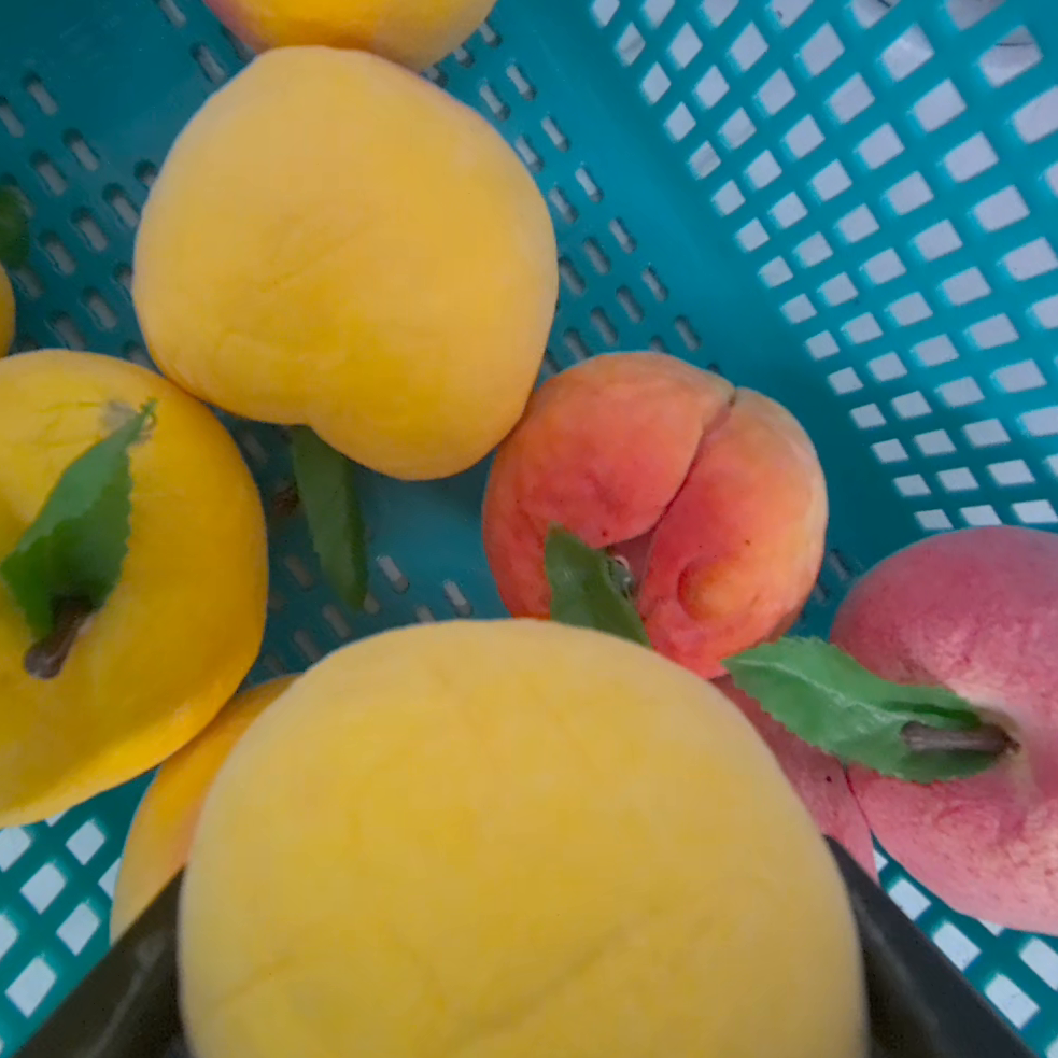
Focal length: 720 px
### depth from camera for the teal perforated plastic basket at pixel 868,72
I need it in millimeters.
141 millimetres

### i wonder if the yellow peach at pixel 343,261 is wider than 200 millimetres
No

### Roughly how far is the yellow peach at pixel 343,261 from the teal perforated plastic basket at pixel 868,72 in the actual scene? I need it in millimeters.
108 millimetres

